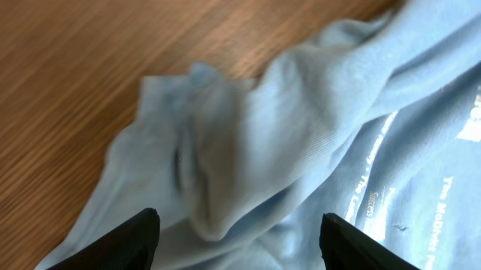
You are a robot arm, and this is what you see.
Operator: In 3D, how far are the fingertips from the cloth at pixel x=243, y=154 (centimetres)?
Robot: 7.2 centimetres
